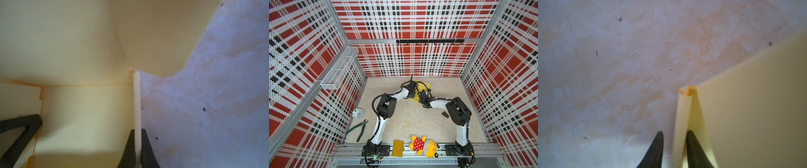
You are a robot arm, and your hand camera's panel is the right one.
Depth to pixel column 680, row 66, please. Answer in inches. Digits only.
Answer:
4.4
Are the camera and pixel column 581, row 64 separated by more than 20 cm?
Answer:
no
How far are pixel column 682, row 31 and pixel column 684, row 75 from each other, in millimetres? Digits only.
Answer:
49
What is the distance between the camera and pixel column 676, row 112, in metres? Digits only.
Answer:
0.110
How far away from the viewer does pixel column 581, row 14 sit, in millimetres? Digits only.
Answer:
119
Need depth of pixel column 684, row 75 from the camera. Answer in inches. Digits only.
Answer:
4.3
